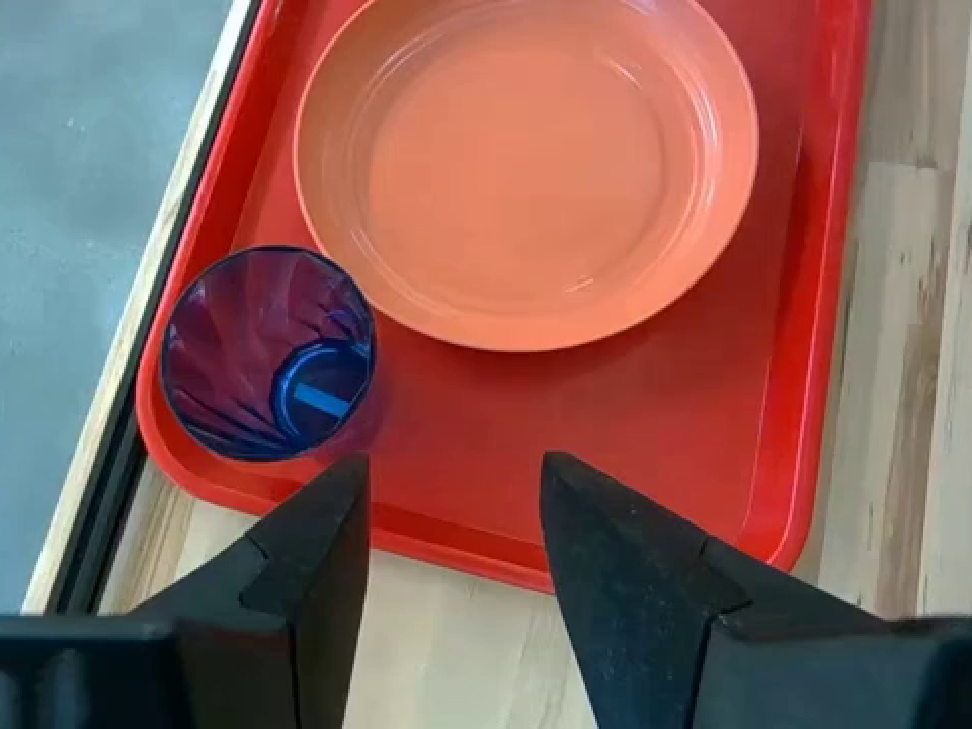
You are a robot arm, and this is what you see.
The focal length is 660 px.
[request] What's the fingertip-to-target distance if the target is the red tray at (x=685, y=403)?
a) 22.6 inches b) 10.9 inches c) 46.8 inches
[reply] b)
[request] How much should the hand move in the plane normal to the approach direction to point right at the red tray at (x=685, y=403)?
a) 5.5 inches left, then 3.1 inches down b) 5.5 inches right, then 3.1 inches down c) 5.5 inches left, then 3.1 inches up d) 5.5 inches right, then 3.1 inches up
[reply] b)
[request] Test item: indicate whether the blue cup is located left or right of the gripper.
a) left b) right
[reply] a)
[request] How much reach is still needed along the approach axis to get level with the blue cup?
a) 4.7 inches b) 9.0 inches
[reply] b)
